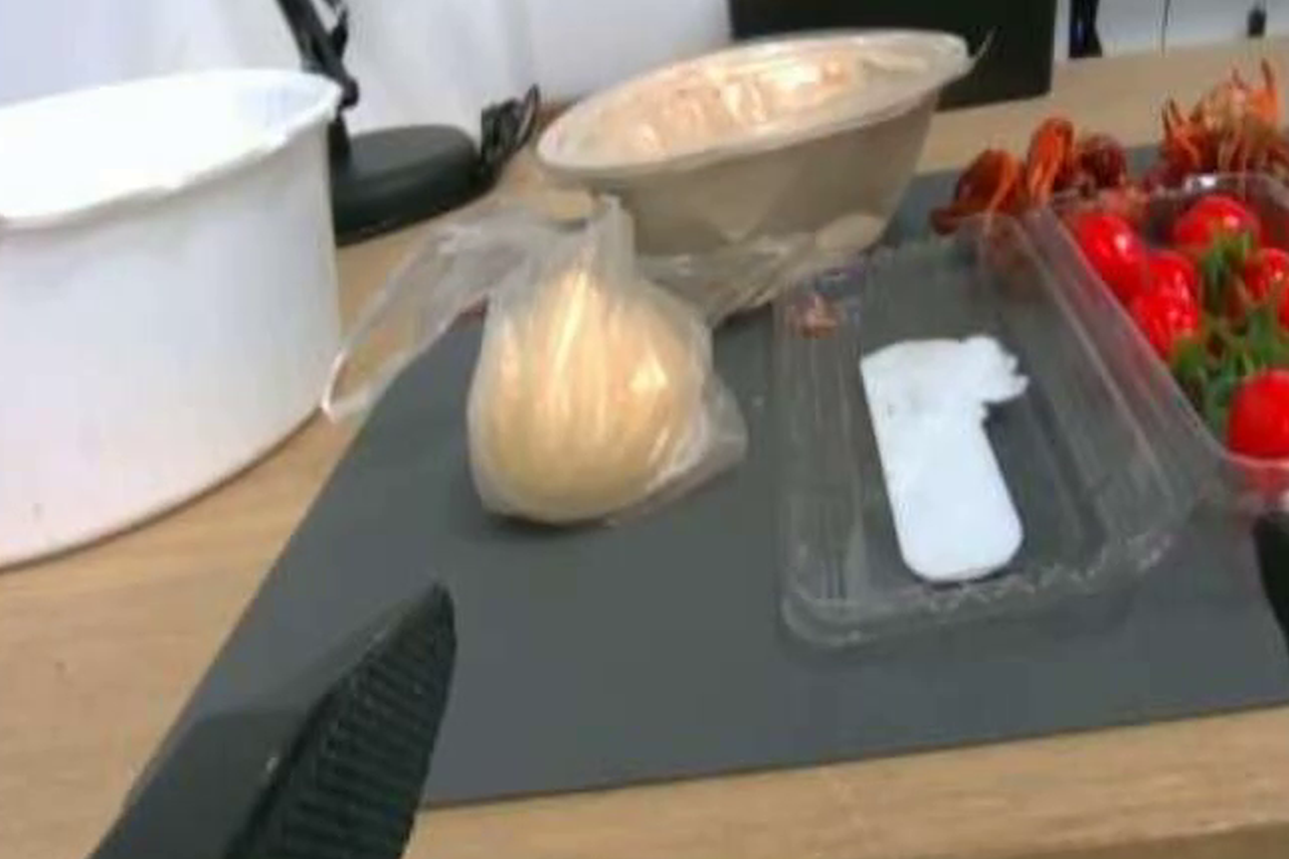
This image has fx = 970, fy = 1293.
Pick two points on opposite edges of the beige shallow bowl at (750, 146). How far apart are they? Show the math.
Real size ≈ 16.5 cm
Edges: (540, 155), (923, 139)
Apparent size = √((923 − 540)² + (155 − 139)²) = 383 px
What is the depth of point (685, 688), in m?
0.249
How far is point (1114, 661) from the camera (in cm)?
23.6
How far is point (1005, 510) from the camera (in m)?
0.279
